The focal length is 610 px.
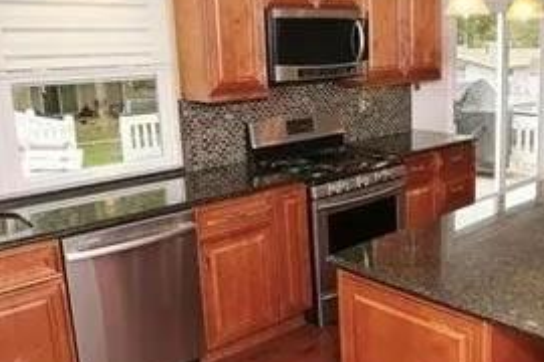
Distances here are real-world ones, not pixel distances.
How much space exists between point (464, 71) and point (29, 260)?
4103 millimetres

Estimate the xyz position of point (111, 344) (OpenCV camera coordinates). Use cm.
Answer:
(-68, 72, 283)

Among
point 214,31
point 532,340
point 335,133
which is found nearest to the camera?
point 532,340

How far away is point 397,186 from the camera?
366cm

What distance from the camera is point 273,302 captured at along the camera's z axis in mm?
3312

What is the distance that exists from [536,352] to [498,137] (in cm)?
419

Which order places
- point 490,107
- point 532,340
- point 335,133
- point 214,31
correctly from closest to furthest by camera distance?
point 532,340, point 214,31, point 335,133, point 490,107

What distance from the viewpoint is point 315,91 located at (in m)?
4.03

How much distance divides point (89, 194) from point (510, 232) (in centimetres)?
208

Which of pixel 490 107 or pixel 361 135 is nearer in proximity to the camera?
pixel 361 135

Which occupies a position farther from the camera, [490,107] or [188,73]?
[490,107]

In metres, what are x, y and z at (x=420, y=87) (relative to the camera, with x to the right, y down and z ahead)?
(1.18, -0.74, 4.66)

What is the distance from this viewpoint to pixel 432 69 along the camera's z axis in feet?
13.8

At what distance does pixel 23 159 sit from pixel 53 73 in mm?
452

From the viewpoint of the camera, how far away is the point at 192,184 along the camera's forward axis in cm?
329

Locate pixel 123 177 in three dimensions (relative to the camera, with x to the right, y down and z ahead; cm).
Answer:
(-77, -2, 343)

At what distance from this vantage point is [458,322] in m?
1.71

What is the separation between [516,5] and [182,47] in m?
1.90

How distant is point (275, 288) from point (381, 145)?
1387 mm

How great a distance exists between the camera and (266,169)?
11.7 feet

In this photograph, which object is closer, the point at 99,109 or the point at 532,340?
the point at 532,340

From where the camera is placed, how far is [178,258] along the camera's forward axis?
2.91m

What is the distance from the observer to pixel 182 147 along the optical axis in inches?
140
